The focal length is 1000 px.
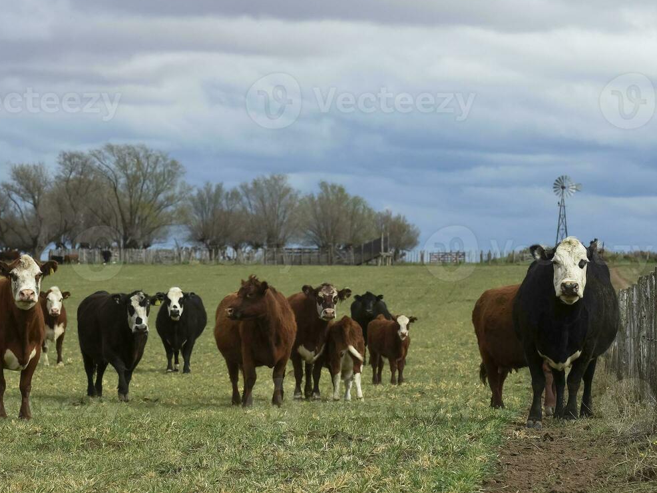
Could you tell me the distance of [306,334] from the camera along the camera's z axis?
15.9m

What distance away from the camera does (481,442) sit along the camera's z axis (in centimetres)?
947

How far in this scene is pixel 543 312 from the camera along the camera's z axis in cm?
1126

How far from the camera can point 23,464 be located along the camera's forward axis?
30.0 feet

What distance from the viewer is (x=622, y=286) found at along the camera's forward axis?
167 ft

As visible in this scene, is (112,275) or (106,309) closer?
(106,309)

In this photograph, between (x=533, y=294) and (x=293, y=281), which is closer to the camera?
(x=533, y=294)

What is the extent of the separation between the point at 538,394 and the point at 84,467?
4975 millimetres

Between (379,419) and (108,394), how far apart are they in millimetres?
7186

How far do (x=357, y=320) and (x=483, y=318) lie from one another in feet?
32.2

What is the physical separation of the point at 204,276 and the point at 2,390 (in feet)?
183

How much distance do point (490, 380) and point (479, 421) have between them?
2130 mm

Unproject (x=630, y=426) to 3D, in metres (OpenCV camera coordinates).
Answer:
(3.01, 1.79, 9.98)

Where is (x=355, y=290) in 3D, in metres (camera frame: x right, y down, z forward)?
(1.54, 2.56, 57.87)

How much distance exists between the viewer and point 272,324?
1424 cm

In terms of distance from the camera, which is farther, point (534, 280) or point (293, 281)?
point (293, 281)

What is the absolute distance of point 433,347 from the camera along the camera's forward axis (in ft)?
95.3

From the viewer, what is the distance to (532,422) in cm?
1088

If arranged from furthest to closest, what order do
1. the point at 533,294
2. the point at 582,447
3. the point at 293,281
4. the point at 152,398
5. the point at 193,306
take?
the point at 293,281, the point at 193,306, the point at 152,398, the point at 533,294, the point at 582,447

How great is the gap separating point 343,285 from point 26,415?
154 ft

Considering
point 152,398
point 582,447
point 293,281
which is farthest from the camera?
point 293,281

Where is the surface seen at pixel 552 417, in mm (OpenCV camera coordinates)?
(2641, 2011, 11778)

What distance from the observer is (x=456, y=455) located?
8.85 m
